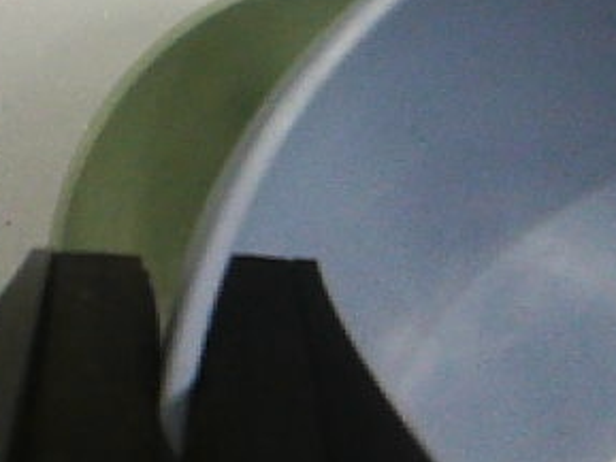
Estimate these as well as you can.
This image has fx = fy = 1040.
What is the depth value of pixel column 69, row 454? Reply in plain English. Relative to the camera, pixel column 69, row 454 sits at a depth of 3.3 inches.
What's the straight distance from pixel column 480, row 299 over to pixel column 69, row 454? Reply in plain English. The direct distance between pixel column 480, row 299 and pixel column 69, row 454 works out to 3.8 inches.
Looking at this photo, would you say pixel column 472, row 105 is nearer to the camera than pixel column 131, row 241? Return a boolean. true
